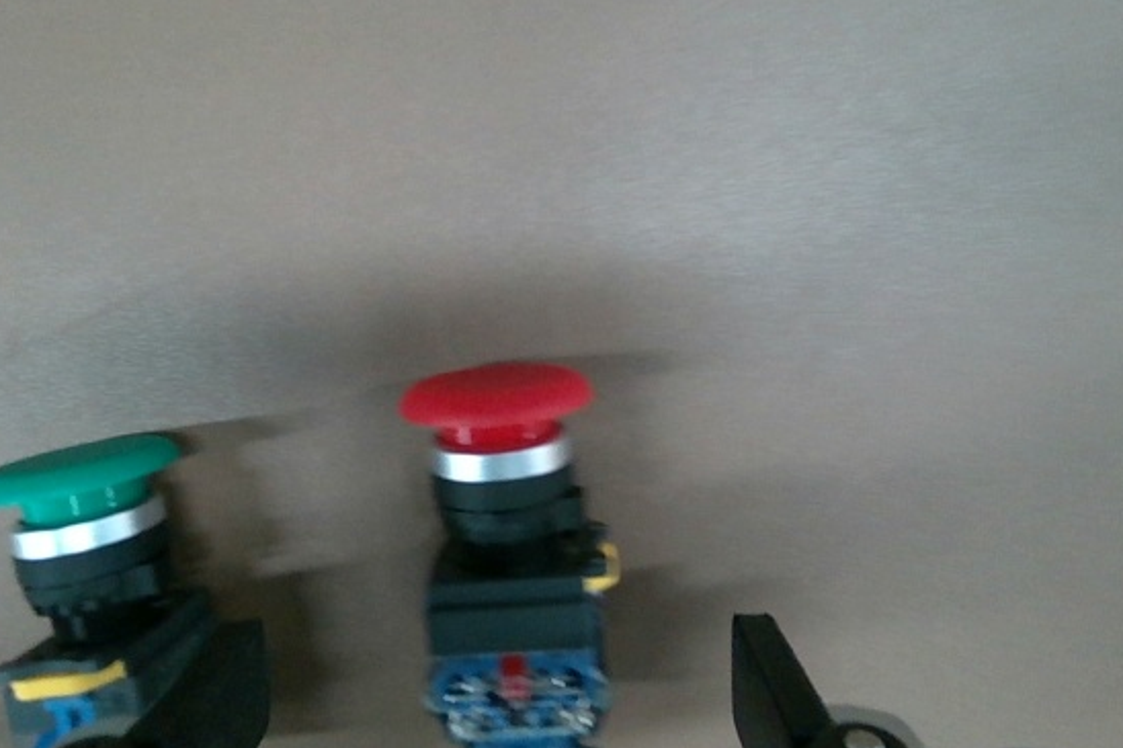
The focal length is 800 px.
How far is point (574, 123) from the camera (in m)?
0.177
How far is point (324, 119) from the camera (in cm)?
18.0
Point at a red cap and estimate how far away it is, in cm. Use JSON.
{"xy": [503, 406], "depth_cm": 15.9}
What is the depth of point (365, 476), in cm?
18.8
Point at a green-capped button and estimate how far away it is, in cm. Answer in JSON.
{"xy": [85, 482], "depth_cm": 16.4}
